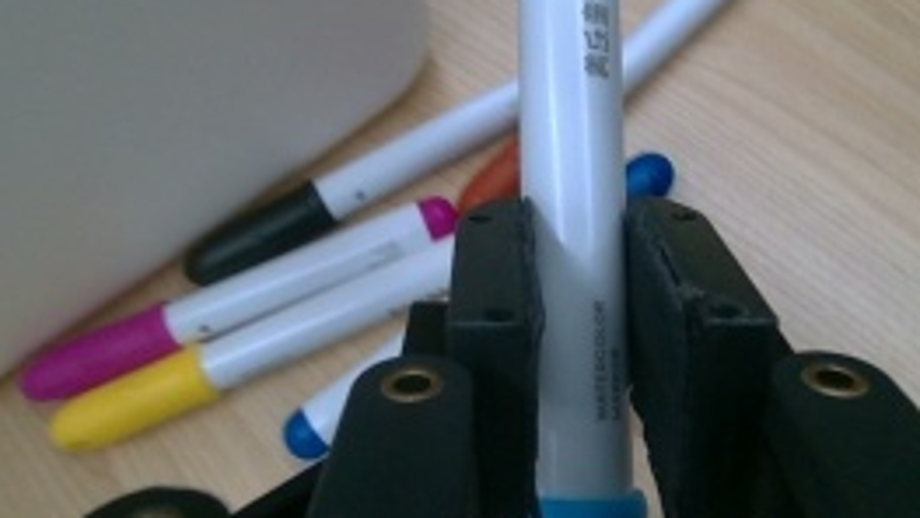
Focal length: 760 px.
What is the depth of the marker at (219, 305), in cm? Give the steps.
Physical span: about 13.1 cm
Opposite edges: (21, 388), (451, 210)
Span in the image = sqrt((451 - 21)^2 + (388 - 210)^2) = 465 px
Depth = focal length * physical span / span in the image = 760 * 13.1 / 465 = 21.4 cm
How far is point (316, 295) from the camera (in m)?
0.221
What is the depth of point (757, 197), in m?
0.233
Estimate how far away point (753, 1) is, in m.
0.263
